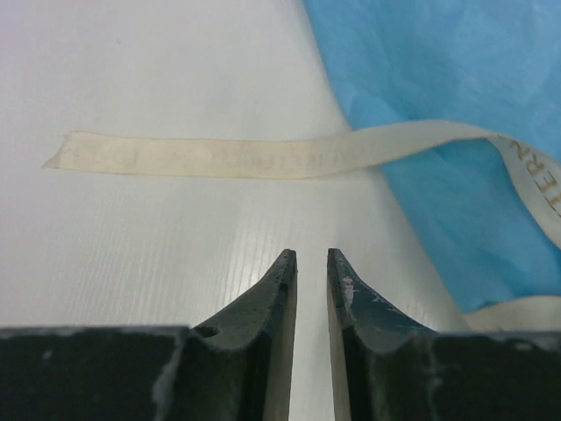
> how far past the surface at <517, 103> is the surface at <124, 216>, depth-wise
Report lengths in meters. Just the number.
0.037
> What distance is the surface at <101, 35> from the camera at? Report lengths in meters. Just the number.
0.276
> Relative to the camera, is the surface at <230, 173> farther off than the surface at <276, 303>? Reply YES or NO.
YES.
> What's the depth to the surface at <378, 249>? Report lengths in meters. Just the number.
0.227
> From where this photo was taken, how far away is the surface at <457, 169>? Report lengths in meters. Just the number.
0.214
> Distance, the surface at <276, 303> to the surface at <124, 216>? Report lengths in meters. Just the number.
0.188
